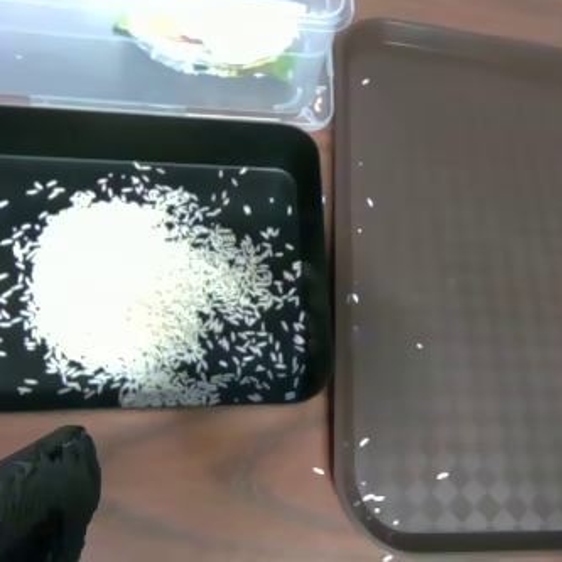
**Question:** how much left or right till im lined up with the brown serving tray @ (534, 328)
Use a full sentence.
**Answer:** The TCP must translate sideways to align with the brown serving tray, by 13.5 cm right.

